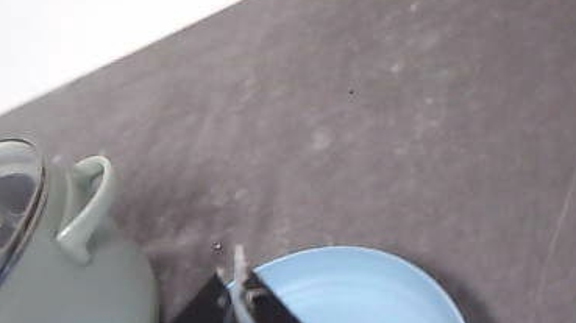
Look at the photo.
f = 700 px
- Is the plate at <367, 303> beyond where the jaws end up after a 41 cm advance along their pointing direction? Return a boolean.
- false
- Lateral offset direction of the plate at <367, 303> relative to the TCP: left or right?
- Hmm, right.
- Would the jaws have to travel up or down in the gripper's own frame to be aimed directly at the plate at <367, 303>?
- You'd move down.
